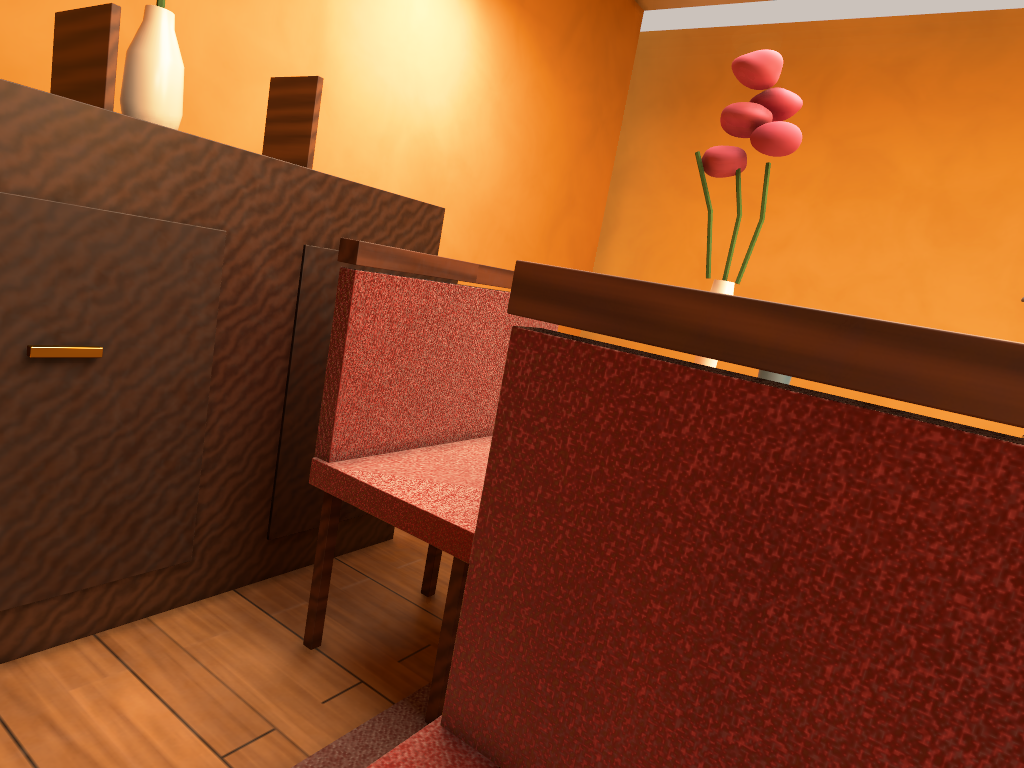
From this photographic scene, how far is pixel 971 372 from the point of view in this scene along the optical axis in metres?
0.406

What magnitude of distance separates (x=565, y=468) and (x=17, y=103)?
1.148m

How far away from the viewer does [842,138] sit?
3.799 m

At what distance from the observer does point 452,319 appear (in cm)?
163.8

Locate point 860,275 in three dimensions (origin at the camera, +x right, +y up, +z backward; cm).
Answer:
(201.4, 62.7, -377.0)

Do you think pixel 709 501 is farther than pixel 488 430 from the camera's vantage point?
No

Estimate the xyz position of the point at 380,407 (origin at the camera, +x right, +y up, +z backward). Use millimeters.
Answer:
(-303, -54, -1504)

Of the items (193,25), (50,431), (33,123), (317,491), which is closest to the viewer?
(33,123)

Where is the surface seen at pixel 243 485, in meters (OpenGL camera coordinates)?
(-0.672, -0.254, -1.633)

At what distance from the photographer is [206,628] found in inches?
59.30

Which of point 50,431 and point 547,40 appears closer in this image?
point 50,431

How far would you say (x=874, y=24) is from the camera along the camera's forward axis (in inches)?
145.26

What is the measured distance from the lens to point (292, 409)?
1.689 metres

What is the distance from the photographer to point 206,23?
2.030 meters

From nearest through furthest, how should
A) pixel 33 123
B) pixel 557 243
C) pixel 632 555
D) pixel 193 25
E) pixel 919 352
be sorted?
pixel 919 352, pixel 632 555, pixel 33 123, pixel 193 25, pixel 557 243

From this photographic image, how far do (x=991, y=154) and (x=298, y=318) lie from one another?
144.48 inches

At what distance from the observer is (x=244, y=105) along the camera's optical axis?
86.20 inches

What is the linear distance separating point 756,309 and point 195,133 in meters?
2.131

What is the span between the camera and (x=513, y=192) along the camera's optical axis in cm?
349.4

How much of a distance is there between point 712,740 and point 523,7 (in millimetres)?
3436

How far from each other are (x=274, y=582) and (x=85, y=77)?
4.101 feet

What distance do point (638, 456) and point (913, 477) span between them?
19.4cm

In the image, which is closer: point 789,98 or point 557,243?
point 789,98
